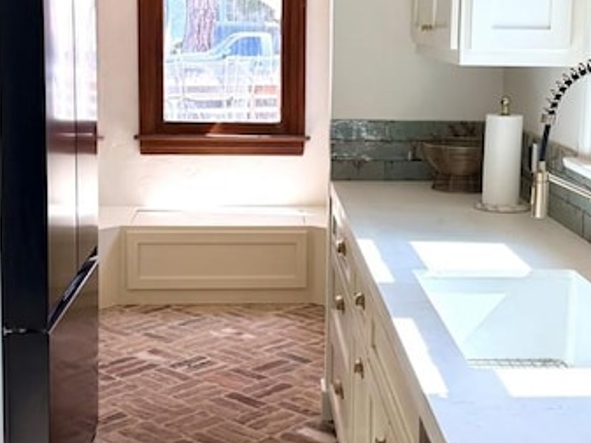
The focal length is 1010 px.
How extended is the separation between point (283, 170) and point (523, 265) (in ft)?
11.6

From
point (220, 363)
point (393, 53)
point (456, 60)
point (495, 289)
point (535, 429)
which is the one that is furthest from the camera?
point (220, 363)

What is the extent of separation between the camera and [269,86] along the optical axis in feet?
19.6

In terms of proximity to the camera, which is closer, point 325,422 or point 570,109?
point 570,109

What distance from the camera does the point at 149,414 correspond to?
405 centimetres

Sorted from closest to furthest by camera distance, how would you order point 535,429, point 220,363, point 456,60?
point 535,429 → point 456,60 → point 220,363

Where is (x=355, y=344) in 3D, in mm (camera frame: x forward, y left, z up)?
(2835, -167, -341)

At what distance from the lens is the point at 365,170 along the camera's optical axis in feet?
12.6

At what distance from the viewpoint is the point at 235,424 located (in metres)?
3.94

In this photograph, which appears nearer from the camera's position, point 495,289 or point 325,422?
point 495,289

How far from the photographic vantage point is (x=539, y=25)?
3057mm

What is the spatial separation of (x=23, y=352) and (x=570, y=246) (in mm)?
1560

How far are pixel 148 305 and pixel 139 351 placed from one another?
0.72 metres

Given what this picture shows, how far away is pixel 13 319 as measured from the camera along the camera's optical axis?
9.45 ft

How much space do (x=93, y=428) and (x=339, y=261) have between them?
109cm

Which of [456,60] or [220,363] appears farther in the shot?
[220,363]

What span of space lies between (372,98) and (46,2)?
1464mm

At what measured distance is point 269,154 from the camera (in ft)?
19.5

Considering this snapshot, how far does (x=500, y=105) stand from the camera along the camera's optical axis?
3.79 metres

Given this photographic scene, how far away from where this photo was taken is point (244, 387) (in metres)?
4.34

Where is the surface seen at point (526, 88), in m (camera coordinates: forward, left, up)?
(3.58, -0.83, 0.48)

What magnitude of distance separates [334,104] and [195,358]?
1524 millimetres

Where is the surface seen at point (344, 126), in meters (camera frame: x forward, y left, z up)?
(3.83, -0.19, 0.36)
